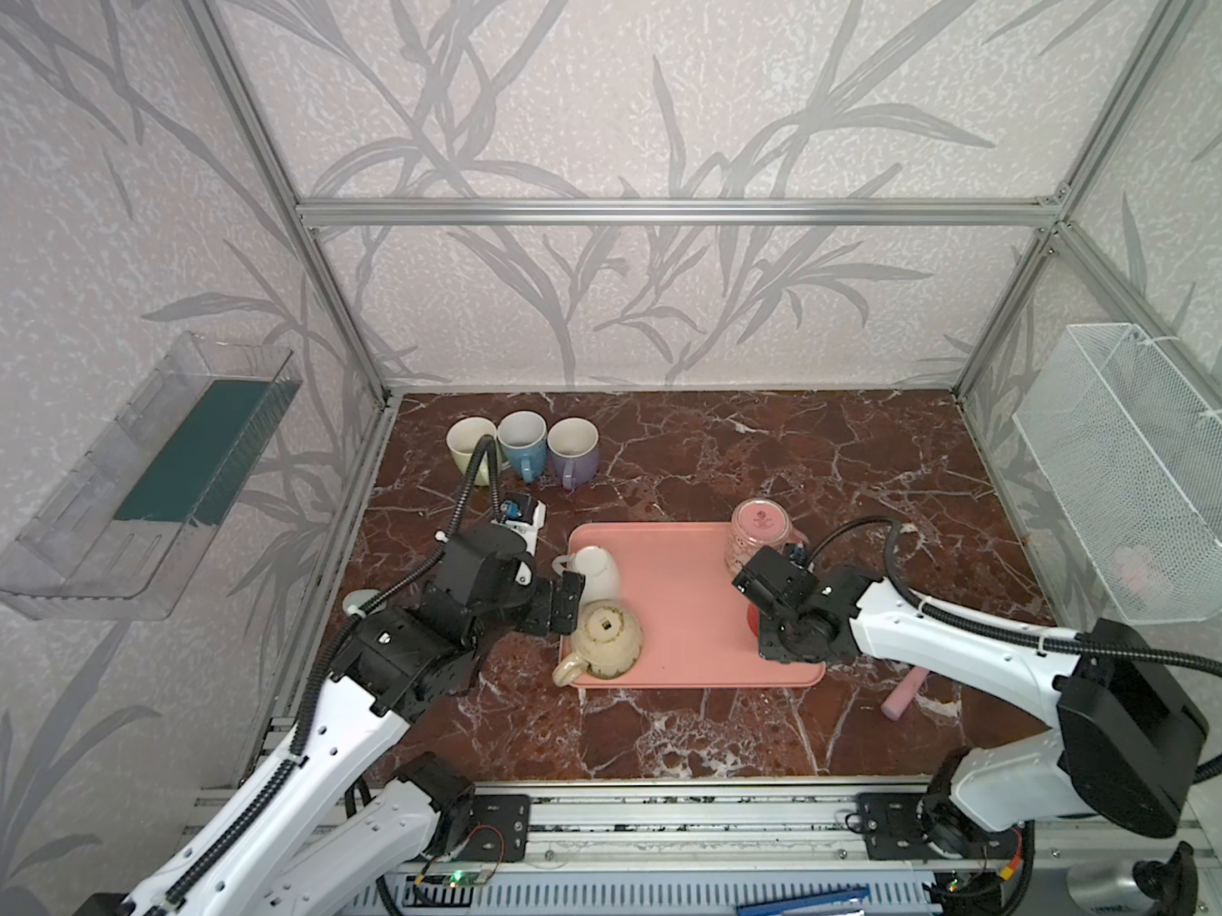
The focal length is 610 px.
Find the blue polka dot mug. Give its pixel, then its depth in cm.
(522, 433), 107.7 cm
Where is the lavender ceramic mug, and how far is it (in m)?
(575, 442), 1.085 m
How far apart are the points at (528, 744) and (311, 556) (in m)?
0.518
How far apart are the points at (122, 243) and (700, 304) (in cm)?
81.7
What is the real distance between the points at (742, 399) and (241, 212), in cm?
88.1
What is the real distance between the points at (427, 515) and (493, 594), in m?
0.564
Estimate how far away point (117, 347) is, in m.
0.668
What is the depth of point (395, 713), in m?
0.468
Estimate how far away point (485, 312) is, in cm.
114.2
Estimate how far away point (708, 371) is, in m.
1.255
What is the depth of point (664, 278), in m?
1.096
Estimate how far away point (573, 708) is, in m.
0.852
